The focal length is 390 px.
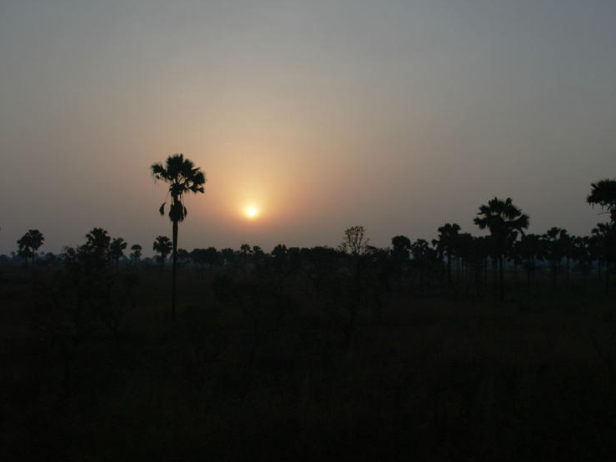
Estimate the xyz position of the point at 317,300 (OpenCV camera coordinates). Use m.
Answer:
(0.91, 6.75, 37.62)

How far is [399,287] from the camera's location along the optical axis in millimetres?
58458

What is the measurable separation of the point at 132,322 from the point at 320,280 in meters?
17.2

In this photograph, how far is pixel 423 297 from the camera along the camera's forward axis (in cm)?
5058

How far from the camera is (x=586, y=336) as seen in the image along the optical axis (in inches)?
851

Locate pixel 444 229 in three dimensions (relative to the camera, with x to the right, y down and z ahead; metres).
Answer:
(23.14, -0.17, 66.79)

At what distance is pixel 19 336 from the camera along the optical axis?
70.0 ft

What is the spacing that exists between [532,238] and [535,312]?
4589 centimetres

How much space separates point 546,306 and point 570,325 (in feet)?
53.9

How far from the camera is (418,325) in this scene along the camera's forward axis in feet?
91.5

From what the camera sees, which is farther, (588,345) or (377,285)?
(377,285)

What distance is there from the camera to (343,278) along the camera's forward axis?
23.9m

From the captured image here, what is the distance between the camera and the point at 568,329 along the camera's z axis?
25.1 meters

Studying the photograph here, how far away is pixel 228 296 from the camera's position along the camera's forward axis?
64.5ft

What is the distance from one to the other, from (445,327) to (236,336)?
1396cm

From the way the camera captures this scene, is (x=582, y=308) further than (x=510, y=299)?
No

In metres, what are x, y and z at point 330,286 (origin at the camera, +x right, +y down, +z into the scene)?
(1.28, 3.24, 22.66)

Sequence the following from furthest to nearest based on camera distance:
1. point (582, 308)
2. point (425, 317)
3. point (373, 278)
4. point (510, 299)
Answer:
point (510, 299) → point (582, 308) → point (425, 317) → point (373, 278)

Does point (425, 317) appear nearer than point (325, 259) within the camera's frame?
Yes

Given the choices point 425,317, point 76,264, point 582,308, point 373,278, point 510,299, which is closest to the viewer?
point 76,264

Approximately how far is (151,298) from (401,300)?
2789 centimetres

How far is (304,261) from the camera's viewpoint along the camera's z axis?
52.4 metres

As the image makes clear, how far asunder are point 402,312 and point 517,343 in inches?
561
